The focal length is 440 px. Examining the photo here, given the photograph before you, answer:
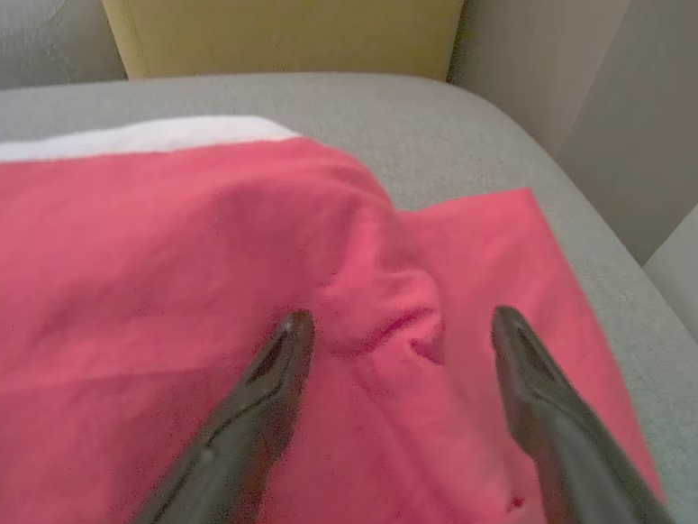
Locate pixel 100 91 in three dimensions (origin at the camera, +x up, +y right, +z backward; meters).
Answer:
(0.104, -0.152, -0.292)

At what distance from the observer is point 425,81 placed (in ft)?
1.13

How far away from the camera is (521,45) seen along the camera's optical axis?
371mm

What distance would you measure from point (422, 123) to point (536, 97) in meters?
0.14

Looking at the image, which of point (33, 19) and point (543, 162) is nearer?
point (543, 162)

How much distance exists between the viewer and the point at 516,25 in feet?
1.22

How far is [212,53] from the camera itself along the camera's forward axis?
1.226 feet

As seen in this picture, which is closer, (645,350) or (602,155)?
(645,350)

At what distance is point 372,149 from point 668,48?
8.58 inches

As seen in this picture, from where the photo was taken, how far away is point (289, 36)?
0.37 metres

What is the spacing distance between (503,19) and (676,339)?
31.9 cm

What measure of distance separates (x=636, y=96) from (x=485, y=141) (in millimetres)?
129

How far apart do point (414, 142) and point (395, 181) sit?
0.05 meters

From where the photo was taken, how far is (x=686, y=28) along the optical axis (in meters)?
0.27

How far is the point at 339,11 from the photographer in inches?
14.35

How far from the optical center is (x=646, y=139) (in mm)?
344

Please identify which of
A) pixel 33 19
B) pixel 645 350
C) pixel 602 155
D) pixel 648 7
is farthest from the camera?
pixel 33 19

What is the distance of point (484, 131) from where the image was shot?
0.30 metres

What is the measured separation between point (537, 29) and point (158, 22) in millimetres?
295

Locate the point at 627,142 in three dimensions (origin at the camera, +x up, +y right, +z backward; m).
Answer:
(0.098, 0.226, -0.344)

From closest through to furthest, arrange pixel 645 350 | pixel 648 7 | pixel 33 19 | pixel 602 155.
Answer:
pixel 645 350, pixel 648 7, pixel 602 155, pixel 33 19

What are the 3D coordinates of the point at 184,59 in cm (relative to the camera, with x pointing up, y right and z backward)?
(16.2, -13.2, -37.9)

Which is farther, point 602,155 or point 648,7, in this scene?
point 602,155
